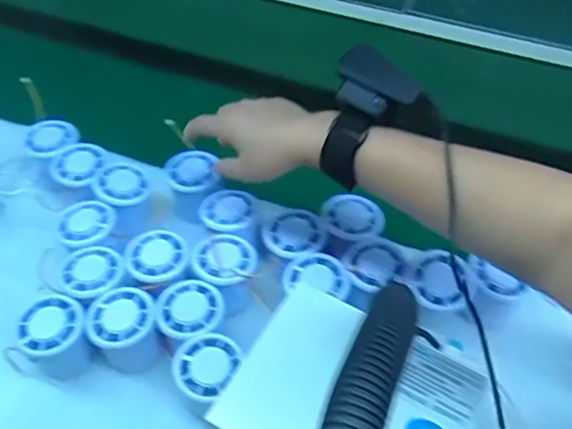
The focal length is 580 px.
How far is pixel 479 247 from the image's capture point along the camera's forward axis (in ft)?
1.201

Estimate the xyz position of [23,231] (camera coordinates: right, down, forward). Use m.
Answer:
(-0.273, 0.018, 0.600)

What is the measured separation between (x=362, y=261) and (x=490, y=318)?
4.91 inches

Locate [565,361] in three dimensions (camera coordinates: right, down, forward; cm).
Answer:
(24.3, 12.8, 50.1)

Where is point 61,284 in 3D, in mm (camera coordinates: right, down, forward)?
(-194, 60, 497)

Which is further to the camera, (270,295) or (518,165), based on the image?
(270,295)

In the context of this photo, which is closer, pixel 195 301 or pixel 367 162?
pixel 367 162

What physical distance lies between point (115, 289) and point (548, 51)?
2.290ft

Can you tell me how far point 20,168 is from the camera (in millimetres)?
586

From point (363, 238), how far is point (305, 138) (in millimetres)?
150

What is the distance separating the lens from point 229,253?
1.708ft

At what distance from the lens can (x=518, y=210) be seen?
1.105ft

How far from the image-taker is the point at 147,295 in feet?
1.626

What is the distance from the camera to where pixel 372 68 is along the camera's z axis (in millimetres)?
393

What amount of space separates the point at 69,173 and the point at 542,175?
447 millimetres

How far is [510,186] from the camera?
34.3 centimetres

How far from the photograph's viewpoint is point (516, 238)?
0.337m

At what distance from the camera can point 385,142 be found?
1.255ft

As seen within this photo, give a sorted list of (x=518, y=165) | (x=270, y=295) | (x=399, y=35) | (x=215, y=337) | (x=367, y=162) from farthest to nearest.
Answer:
(x=399, y=35) → (x=270, y=295) → (x=215, y=337) → (x=367, y=162) → (x=518, y=165)

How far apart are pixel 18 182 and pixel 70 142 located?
0.067 meters

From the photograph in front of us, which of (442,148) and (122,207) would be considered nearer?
(442,148)

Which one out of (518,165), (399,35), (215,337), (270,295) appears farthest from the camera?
(399,35)

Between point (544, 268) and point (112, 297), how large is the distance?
1.123ft
